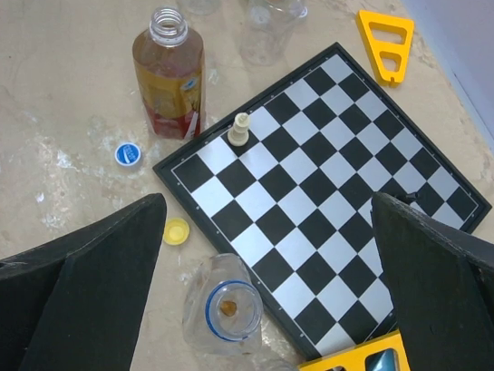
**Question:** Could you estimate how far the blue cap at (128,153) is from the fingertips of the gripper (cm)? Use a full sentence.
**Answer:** From the end effector fingertips to the blue cap at (128,153) it is 31.0 centimetres.

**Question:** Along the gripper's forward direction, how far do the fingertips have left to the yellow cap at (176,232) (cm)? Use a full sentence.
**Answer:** Along the gripper's pointing direction, the yellow cap at (176,232) lies ahead of the fingertips by 11.2 centimetres.

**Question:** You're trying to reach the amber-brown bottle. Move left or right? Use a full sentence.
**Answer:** Horizontally, the amber-brown bottle is offset from the gripper to the left.

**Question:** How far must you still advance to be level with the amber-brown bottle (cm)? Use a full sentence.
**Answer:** For the fingertips to be even with the amber-brown bottle, the arm must advance 18.0 centimetres.

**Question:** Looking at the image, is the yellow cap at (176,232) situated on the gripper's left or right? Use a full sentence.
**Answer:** The side of the gripper that the yellow cap at (176,232) is on is the left.

